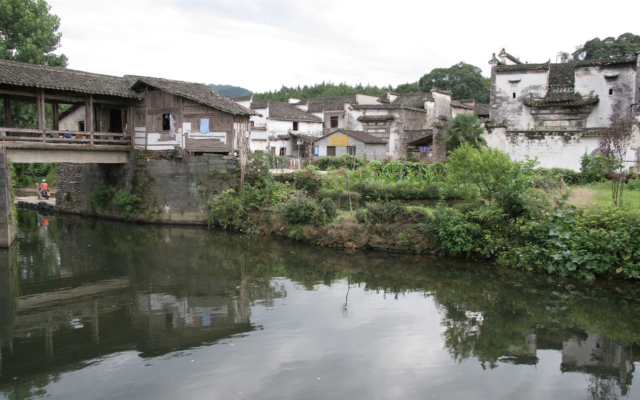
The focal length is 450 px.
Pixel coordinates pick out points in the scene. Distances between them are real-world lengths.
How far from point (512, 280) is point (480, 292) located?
1302 millimetres

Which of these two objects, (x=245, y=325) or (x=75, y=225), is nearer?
(x=245, y=325)

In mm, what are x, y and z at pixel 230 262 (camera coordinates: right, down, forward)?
(-2634, 1848, 13188)

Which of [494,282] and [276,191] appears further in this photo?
[276,191]

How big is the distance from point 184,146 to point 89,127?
12.6 feet

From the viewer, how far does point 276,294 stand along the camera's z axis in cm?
1032

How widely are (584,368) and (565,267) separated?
4.63m

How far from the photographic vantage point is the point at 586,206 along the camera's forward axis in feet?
39.4

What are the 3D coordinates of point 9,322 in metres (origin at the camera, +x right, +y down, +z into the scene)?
(-5.87, 2.31, 8.45)

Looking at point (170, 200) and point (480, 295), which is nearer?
point (480, 295)

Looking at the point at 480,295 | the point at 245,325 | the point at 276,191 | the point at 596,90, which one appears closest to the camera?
the point at 245,325

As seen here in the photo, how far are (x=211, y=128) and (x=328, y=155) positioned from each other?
14.5m

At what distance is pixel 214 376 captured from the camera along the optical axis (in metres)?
6.42

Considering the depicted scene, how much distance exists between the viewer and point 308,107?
145ft

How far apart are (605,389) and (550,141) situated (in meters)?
13.3

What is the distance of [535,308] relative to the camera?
935 centimetres

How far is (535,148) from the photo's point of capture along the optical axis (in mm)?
17812

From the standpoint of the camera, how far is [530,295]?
33.0 feet

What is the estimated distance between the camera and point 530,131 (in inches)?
703

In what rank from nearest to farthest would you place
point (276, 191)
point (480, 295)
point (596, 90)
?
point (480, 295) → point (276, 191) → point (596, 90)

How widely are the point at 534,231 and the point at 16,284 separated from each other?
12926mm

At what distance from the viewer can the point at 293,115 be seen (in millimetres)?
38969

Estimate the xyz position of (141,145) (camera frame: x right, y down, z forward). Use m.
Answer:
(-8.02, -2.44, 20.09)
